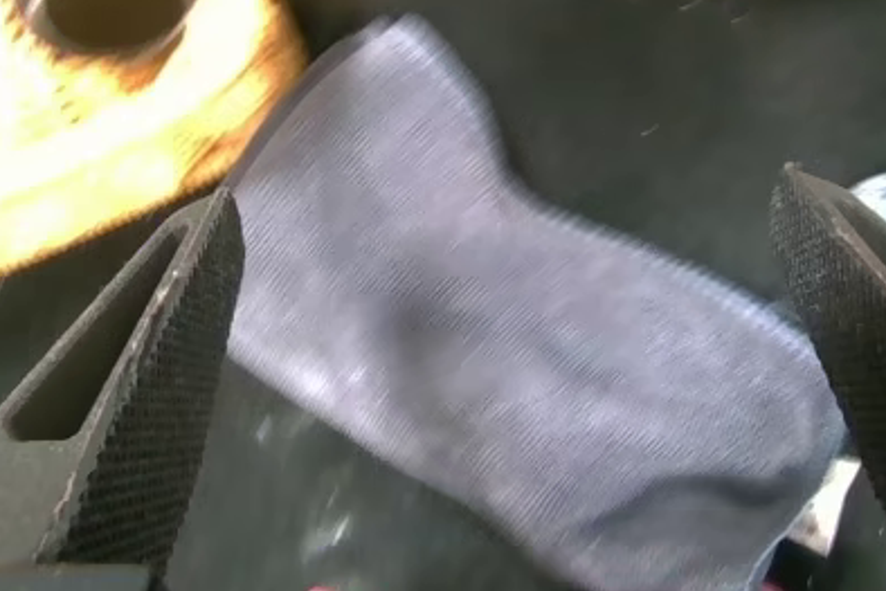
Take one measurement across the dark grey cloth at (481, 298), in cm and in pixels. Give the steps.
Real size ~ 16.8 cm
Edges: (263, 145), (793, 516)
Size in the image = sqrt((793 - 263)**2 + (516 - 145)**2) = 647 px
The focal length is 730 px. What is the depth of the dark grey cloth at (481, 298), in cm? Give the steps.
Distance from the camera = focal length * real size / size in the image = 730 * 16.8 / 647 = 19.0 cm
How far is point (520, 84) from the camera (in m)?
0.22
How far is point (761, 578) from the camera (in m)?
0.19
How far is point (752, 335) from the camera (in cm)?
20.1
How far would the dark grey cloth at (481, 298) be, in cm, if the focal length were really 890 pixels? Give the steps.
Distance from the camera = focal length * real size / size in the image = 890 * 16.8 / 647 = 23.1 cm
